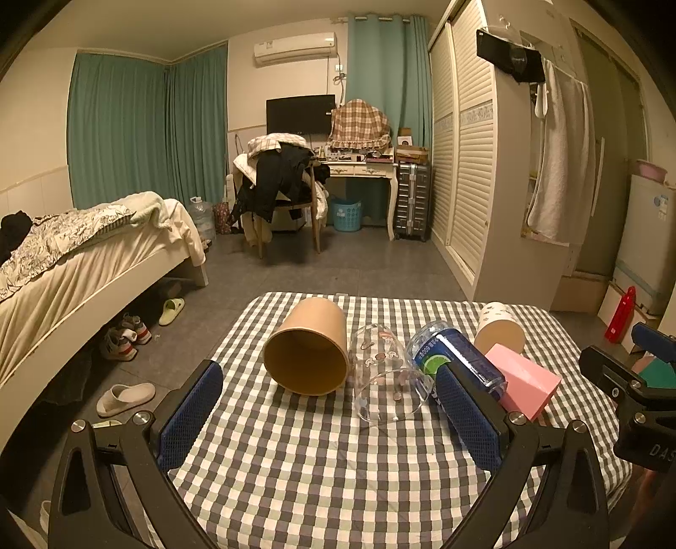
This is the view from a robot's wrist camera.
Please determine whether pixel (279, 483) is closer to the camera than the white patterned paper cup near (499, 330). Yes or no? yes
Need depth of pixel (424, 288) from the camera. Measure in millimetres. 1562 millimetres
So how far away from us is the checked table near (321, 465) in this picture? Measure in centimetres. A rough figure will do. 20 centimetres
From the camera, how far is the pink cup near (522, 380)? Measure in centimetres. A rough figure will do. 20 centimetres
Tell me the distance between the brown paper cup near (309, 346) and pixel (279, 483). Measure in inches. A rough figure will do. 7 inches
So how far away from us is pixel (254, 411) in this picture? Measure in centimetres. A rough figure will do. 25 centimetres
